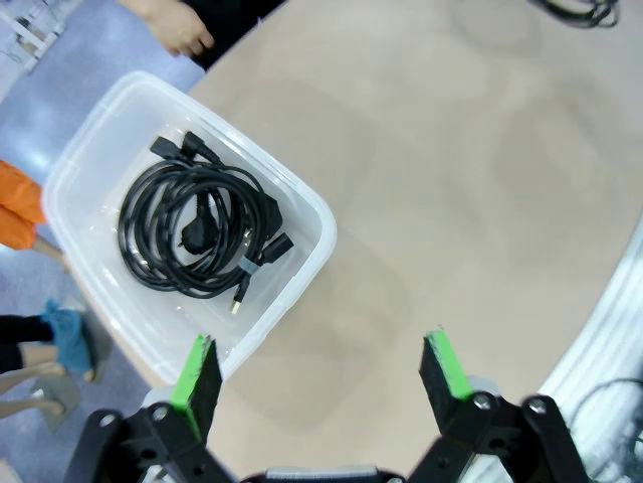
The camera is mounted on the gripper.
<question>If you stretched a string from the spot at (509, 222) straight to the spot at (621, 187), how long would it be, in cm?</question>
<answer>I get 18.5 cm.</answer>
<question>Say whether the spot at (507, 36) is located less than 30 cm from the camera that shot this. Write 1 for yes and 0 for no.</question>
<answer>0</answer>
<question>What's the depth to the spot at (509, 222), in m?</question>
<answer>About 0.373 m.</answer>
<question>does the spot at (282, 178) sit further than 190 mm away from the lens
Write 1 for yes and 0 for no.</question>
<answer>1</answer>
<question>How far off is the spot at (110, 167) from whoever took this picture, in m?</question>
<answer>Looks like 0.420 m.</answer>
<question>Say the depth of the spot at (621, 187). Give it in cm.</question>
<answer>Roughly 35.3 cm from the viewpoint.</answer>
